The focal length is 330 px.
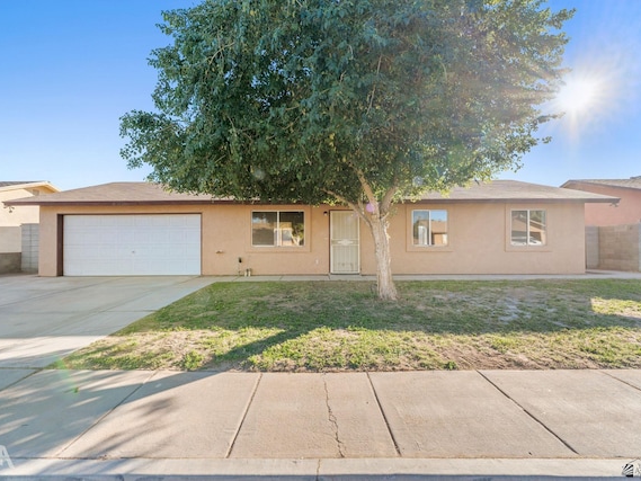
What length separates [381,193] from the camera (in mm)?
8485

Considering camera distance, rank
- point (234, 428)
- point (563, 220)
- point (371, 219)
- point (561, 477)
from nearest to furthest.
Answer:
point (561, 477) → point (234, 428) → point (371, 219) → point (563, 220)

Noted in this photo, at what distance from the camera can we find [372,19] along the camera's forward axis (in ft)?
15.1

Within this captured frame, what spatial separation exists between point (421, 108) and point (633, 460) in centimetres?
448

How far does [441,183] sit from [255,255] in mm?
7361

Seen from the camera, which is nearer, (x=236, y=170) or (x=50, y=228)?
(x=236, y=170)

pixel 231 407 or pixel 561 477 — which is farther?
pixel 231 407

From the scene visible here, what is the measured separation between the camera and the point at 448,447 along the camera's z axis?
263 centimetres

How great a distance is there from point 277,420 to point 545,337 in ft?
14.3

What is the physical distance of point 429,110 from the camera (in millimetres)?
5061

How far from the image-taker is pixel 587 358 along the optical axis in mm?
4352

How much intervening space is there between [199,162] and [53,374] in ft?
11.9

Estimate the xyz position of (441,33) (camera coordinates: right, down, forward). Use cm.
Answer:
(177, -304, 491)

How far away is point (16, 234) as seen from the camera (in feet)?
52.7

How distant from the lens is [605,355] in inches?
174

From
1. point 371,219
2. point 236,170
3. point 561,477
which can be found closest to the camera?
point 561,477

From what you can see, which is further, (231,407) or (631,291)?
(631,291)

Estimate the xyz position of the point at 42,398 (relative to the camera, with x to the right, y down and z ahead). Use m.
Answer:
(-2.85, 1.62, 3.34)

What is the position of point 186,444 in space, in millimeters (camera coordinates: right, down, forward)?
(-1086, 1650, 2663)

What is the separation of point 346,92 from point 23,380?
5.29 meters

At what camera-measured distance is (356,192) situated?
24.9 feet

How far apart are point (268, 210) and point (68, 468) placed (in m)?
10.2

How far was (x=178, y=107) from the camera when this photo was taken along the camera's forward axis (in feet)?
16.8
